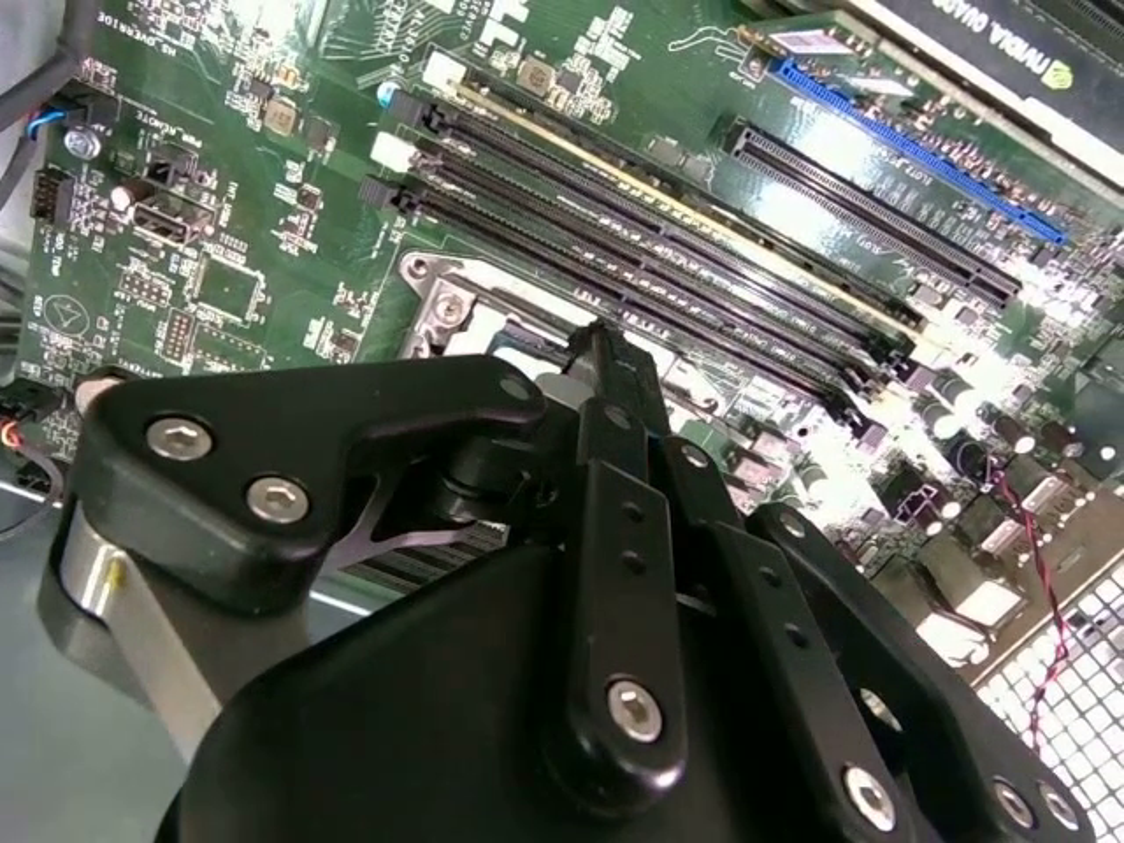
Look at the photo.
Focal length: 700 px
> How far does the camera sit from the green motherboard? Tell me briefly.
It's roughly 18.7 centimetres from the lens.
